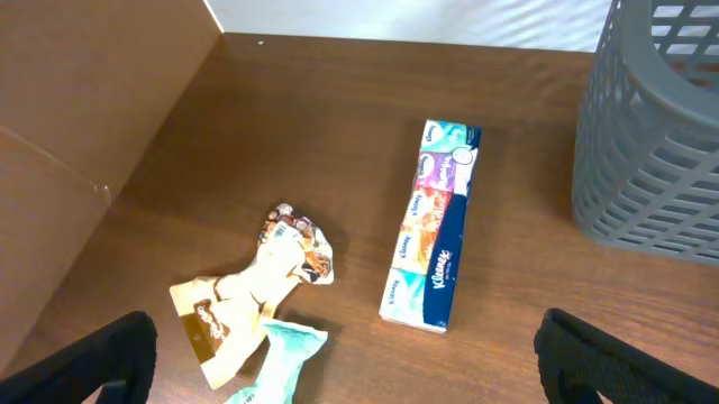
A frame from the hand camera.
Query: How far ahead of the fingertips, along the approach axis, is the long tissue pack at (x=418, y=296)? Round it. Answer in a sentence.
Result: For the fingertips to be even with the long tissue pack at (x=418, y=296), the arm must advance 24 centimeters.
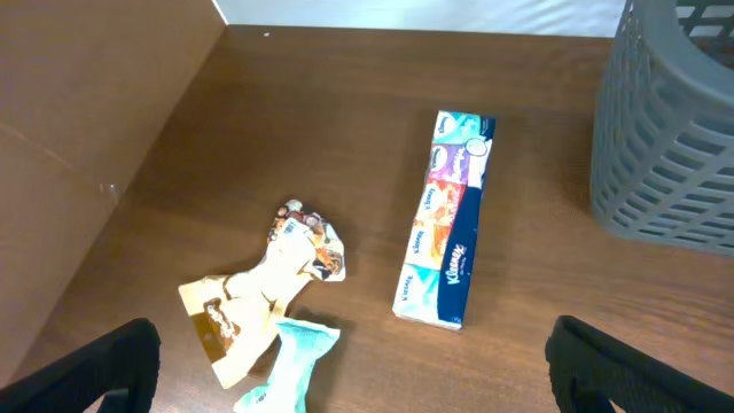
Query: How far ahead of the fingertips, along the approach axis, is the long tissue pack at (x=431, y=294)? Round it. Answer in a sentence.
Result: For the fingertips to be even with the long tissue pack, the arm must advance 24 centimeters.
